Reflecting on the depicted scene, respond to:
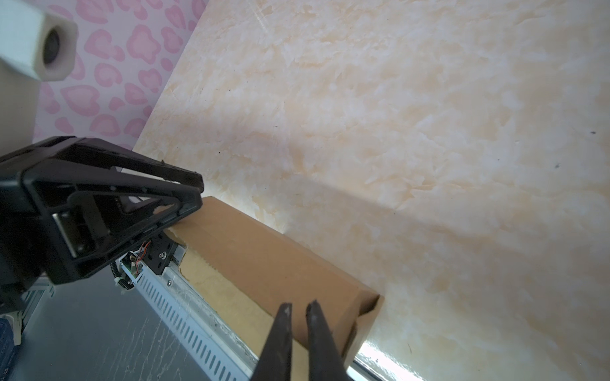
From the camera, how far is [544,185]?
0.232 m

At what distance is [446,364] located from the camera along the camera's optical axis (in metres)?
0.225

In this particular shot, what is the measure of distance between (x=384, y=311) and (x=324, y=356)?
0.735ft

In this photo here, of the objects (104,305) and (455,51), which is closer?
(455,51)

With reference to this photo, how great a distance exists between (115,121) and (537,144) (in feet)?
2.872

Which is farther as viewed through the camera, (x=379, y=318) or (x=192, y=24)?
(x=192, y=24)

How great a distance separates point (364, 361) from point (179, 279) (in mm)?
320

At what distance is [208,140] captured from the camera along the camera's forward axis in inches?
18.37

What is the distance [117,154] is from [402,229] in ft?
0.930

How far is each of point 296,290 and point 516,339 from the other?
8.93 inches

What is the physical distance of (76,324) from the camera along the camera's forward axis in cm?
47.2

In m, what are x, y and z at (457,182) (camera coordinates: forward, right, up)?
(0.263, 0.175, 0.009)

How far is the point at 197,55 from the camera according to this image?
0.580 metres

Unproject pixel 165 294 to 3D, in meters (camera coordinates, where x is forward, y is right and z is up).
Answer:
(0.392, -0.249, -0.172)

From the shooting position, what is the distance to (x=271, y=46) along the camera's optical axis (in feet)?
1.532

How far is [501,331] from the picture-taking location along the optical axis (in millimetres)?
216

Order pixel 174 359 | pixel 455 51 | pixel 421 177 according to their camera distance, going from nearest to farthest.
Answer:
pixel 421 177
pixel 455 51
pixel 174 359

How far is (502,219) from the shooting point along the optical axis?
238 millimetres

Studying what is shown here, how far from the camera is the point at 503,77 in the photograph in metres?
0.274

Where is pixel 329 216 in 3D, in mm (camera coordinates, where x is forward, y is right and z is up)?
(313, 34, -33)

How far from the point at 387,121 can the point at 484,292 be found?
213 mm

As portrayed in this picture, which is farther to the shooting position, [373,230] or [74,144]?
[373,230]

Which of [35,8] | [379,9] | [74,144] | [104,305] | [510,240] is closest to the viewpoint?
[35,8]
